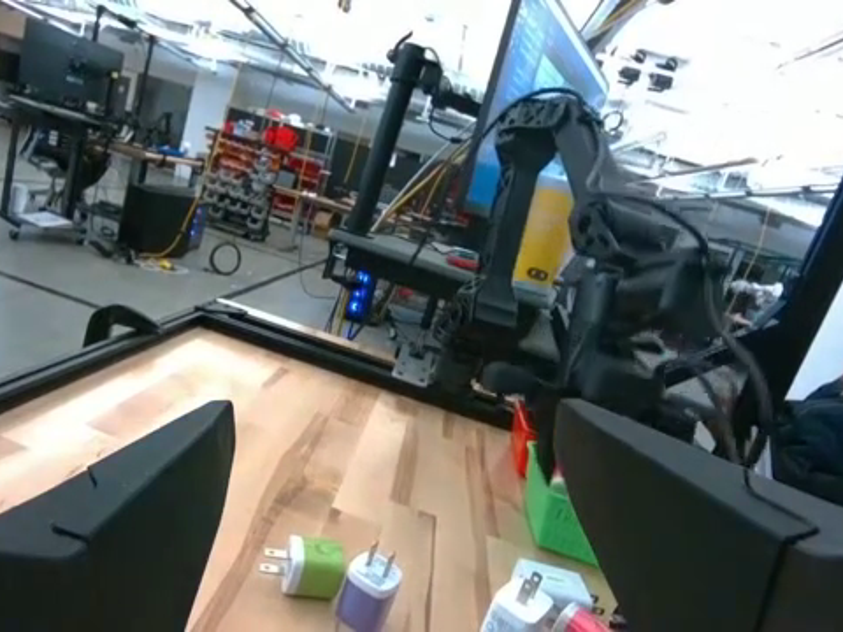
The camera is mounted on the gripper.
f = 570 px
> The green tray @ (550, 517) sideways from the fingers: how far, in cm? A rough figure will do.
right 17
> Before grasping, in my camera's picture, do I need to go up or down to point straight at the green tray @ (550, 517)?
down
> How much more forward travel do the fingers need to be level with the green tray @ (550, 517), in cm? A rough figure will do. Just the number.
31
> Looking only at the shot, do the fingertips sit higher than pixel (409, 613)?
yes
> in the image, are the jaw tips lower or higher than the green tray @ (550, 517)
higher
